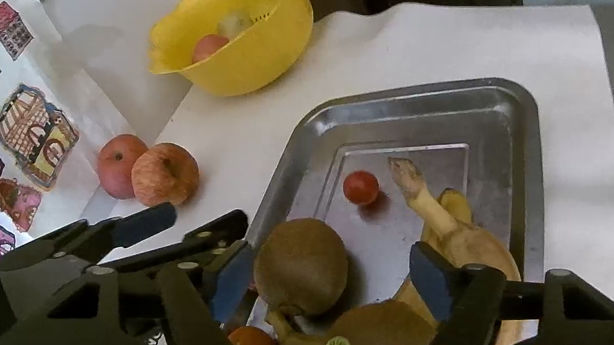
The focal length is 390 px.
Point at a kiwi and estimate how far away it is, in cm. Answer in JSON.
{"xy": [302, 258], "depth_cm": 22.6}
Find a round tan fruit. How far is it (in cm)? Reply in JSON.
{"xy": [166, 174], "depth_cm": 33.1}
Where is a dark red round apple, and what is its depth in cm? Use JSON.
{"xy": [120, 153], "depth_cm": 38.8}
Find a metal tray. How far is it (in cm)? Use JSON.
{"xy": [472, 134], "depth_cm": 27.7}
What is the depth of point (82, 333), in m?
0.055
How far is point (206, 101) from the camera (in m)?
0.482
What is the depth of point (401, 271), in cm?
23.5
